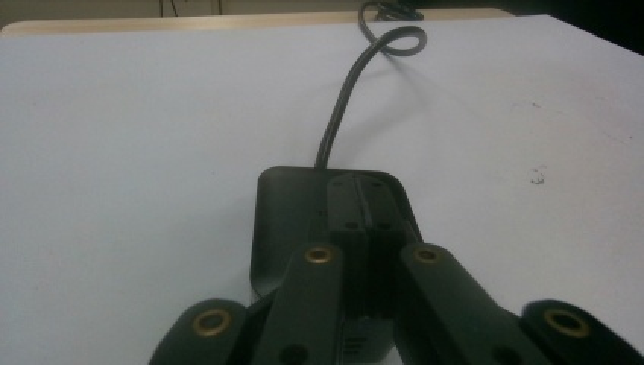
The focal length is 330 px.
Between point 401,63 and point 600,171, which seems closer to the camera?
point 600,171

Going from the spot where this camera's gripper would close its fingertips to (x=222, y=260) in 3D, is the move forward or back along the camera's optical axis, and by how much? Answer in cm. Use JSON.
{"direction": "forward", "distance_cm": 6.0}

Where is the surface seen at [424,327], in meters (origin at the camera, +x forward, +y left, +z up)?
(0.062, -0.019, -0.027)

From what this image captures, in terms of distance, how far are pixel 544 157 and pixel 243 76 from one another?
27.3 centimetres

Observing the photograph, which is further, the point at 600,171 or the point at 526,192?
the point at 600,171

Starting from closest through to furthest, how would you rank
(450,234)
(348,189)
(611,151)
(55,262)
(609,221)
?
(348,189), (55,262), (450,234), (609,221), (611,151)

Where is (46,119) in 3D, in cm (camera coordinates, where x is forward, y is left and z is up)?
(23.4, 19.7, 4.5)

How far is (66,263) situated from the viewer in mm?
162

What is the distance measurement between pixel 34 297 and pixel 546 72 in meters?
0.52

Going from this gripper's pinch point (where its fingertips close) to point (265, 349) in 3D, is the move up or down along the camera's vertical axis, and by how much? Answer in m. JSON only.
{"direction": "down", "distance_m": 0.018}

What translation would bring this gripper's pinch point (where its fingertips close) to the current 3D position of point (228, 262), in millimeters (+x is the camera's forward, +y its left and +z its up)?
(59, 59, -34)

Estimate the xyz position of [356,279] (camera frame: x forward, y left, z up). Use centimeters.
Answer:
(8.1, -0.8, -2.4)

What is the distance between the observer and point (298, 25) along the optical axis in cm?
43.6

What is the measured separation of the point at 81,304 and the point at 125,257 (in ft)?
0.09

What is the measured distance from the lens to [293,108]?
280 millimetres

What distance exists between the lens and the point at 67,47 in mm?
305

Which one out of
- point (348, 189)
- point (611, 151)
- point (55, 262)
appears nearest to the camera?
point (348, 189)

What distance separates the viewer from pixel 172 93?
0.27 meters

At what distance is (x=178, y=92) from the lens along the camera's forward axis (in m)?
0.28

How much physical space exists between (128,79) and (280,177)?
22.1 centimetres

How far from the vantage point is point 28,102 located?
0.800 ft

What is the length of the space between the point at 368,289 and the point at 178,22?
439mm

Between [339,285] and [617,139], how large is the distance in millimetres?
378

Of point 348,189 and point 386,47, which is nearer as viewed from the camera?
point 348,189

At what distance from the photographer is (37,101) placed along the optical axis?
0.25 metres

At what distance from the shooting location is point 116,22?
385mm

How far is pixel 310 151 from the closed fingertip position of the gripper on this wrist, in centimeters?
13.4
